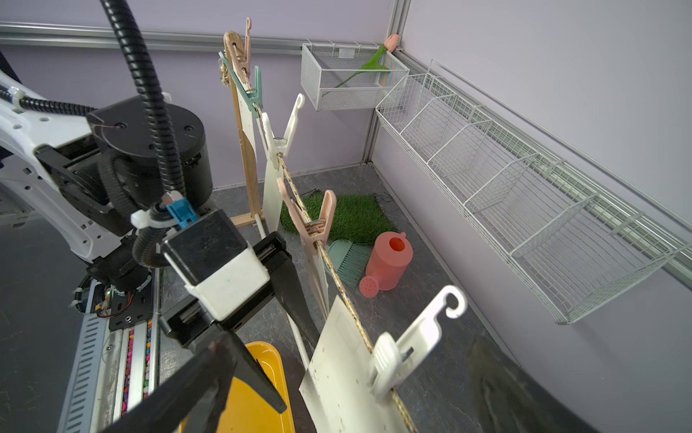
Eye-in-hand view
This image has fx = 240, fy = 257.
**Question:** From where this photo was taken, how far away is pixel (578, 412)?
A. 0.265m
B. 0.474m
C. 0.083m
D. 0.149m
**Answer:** B.

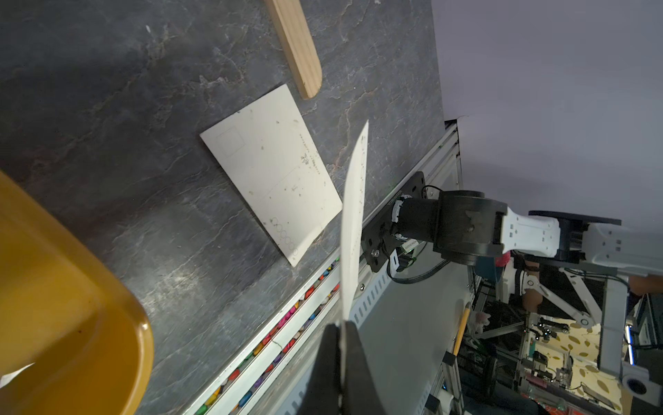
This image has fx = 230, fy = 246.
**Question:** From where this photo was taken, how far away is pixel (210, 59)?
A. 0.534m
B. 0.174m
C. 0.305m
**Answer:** B.

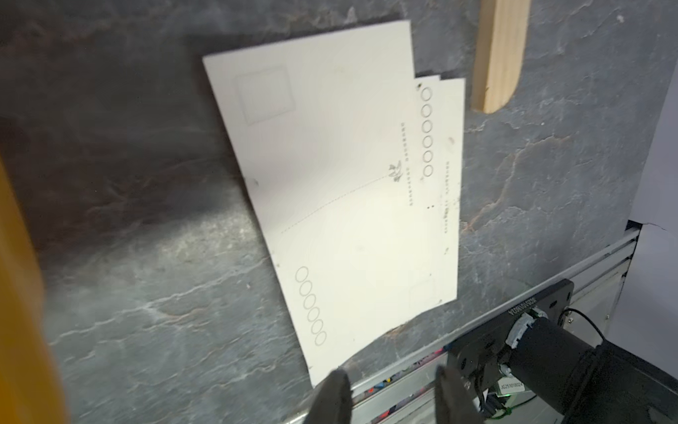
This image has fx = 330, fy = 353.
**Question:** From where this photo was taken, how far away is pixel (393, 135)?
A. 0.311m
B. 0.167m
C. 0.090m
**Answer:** B.

